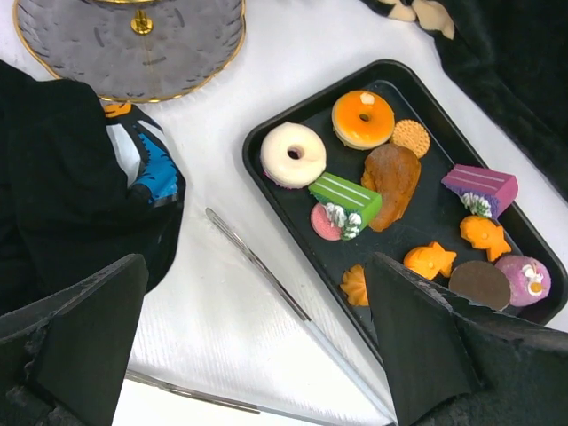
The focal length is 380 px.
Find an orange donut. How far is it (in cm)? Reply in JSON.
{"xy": [362, 111], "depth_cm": 42.4}
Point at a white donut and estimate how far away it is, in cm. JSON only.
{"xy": [291, 139], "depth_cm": 39.9}
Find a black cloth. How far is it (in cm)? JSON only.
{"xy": [534, 55], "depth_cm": 42.7}
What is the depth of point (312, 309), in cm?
38.9
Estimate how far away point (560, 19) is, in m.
0.391
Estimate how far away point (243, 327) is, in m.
0.373
